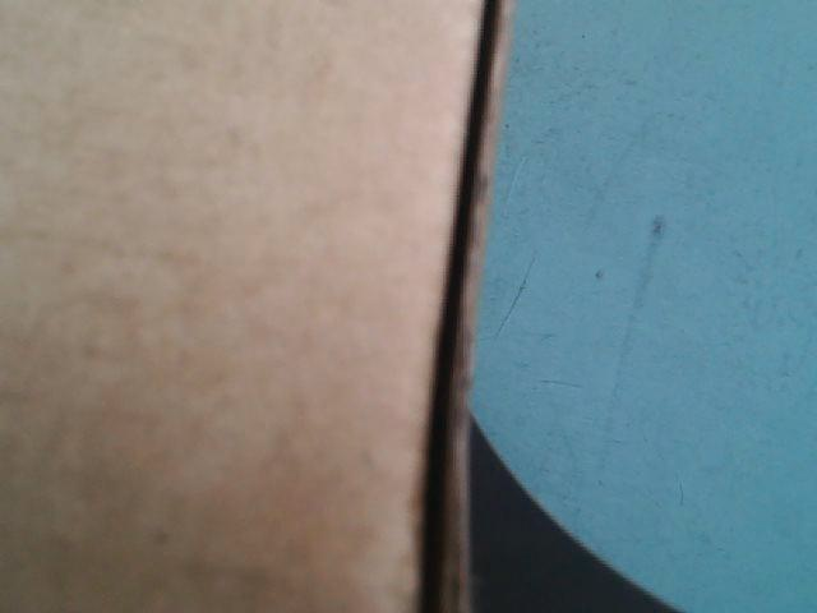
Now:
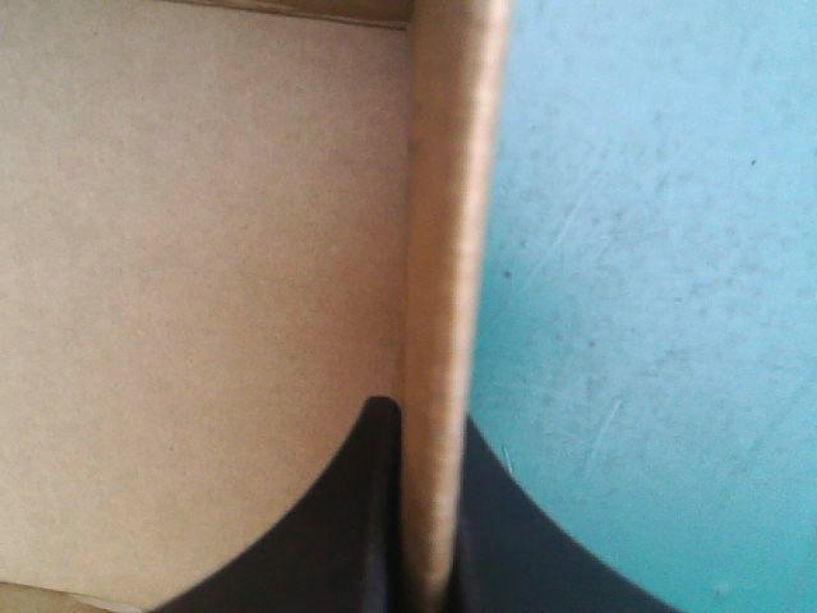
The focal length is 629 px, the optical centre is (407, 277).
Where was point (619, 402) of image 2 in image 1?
[529, 160]
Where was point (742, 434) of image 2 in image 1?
[600, 178]
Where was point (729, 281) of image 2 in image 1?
[582, 93]
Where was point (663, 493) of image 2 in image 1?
[559, 214]
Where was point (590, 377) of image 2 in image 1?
[511, 146]
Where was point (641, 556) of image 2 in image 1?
[550, 254]
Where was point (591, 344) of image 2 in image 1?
[511, 127]
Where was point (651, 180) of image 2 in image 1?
[536, 43]
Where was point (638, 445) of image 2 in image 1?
[542, 185]
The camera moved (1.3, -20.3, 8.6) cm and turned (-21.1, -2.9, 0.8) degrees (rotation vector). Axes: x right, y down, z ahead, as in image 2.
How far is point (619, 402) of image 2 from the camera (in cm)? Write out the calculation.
Match in image 1: (529, 160)
Lens distortion: small
Without the rotation = (529, 160) rotated by (21.1, 2.9, -0.8) degrees = (581, -116)
Disparity in y = -116 - 402 = -518 px
Pixels from centre = -116 - 277 = -393 px
Depth = (focal length × move down - pixels from centre × move ahead) / disparity = (629 × (-20.3) - (-393) × 8.6) / (-518) = (-12768.7 - (-3379.8)) / (-518) = -9388.9 / (-518) = 18.1 cm
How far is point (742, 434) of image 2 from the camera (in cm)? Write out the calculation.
Match in image 1: (600, 178)
Lens distortion: small
Without the rotation = (600, 178) rotated by (21.1, 2.9, -0.8) degrees = (663, -95)
Disparity in y = -95 - 434 = -529 px
Pixels from centre = -95 - 277 = -372 px
Depth = (focal length × move down - pixels from centre × move ahead) / disparity = (629 × (-20.3) - (-372) × 8.6) / (-529) = (-12768.7 - (-3199.2)) / (-529) = -9569.5 / (-529) = 18.1 cm
